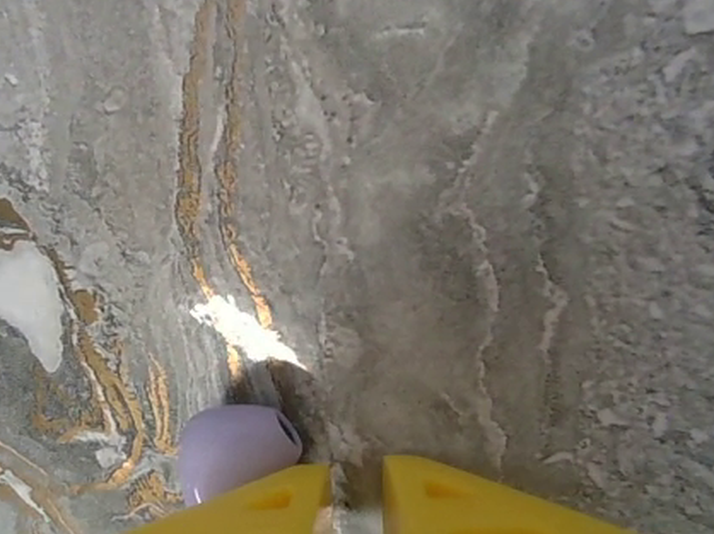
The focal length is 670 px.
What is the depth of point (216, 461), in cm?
8.7
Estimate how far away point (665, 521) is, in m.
0.083
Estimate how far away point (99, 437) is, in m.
0.108
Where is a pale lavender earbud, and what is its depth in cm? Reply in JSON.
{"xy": [234, 446], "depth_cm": 8.8}
